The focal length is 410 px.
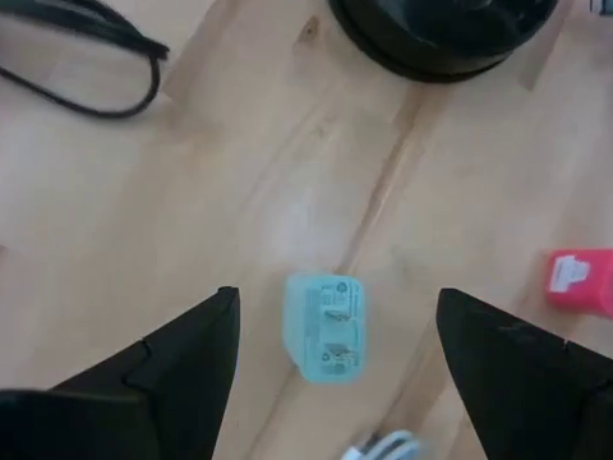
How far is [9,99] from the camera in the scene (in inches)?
7.06

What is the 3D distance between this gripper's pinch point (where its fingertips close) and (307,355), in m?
0.061

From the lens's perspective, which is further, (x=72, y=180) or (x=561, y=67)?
(x=561, y=67)

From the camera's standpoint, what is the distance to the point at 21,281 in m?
0.178

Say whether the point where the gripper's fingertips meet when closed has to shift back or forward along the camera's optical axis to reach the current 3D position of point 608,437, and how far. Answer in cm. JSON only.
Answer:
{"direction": "back", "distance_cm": 5.5}

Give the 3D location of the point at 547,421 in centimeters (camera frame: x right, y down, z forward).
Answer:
(3.9, 3.1, 6.6)

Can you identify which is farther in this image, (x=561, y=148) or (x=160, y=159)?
(x=561, y=148)

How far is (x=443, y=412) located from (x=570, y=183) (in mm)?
148

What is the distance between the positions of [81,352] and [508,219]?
0.226 m

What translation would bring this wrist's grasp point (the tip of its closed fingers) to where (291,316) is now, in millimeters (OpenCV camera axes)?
(-16, 19, 79)

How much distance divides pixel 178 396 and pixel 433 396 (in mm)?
183

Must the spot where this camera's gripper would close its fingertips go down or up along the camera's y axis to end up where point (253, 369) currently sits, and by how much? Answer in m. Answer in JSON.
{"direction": "down", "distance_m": 0.047}

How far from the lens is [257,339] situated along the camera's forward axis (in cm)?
19.8

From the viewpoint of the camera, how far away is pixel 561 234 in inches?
9.27

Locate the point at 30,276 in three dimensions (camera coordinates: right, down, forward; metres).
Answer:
(-0.121, 0.020, 0.179)

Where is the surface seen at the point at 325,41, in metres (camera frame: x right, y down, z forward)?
(0.009, -0.096, 0.210)

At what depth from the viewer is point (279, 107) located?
0.204 meters

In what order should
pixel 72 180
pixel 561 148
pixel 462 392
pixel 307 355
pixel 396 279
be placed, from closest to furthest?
1. pixel 462 392
2. pixel 307 355
3. pixel 72 180
4. pixel 396 279
5. pixel 561 148

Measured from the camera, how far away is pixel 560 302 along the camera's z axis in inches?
9.02

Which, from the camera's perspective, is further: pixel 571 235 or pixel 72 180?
pixel 571 235

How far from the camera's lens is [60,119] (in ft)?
0.602

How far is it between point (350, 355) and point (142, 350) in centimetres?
11.0

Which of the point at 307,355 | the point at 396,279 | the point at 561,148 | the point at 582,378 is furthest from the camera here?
the point at 561,148

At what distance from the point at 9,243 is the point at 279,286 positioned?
12.0cm

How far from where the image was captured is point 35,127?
0.181 m

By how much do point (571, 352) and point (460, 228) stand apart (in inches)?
6.24

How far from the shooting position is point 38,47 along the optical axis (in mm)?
182
